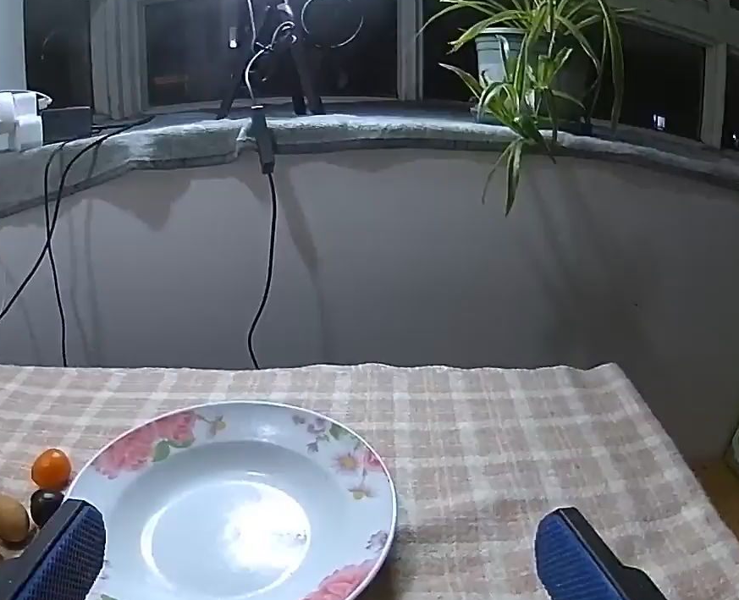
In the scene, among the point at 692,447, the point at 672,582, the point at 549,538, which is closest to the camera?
the point at 549,538

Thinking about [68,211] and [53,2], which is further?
[53,2]

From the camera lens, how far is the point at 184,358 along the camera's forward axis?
596 millimetres

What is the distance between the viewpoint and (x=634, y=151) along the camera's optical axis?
50.9cm

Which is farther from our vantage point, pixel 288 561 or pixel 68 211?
pixel 68 211

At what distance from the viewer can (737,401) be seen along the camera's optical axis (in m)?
0.644

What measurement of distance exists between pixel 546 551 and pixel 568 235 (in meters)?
0.503

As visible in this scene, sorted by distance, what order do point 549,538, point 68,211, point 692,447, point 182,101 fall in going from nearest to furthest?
1. point 549,538
2. point 68,211
3. point 692,447
4. point 182,101

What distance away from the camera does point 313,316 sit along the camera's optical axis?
0.581 meters

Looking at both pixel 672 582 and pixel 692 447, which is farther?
pixel 692 447

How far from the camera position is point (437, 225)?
0.545 m

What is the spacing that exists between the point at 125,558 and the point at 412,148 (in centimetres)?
44.0

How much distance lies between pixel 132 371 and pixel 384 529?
0.288m

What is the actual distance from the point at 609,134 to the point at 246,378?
480 millimetres

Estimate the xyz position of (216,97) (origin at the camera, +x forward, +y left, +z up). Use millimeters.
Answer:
(1235, 380, 531)

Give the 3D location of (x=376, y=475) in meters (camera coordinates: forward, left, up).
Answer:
(0.268, -0.005, -0.093)

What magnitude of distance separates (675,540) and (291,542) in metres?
0.228

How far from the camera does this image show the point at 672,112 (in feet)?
4.054

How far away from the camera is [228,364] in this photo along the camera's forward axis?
1.970ft

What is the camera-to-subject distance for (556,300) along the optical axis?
581mm

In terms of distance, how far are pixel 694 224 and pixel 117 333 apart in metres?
0.715

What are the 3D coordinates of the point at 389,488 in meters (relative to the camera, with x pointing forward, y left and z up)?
(0.255, -0.012, -0.096)

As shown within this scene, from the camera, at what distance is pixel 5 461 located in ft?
0.964
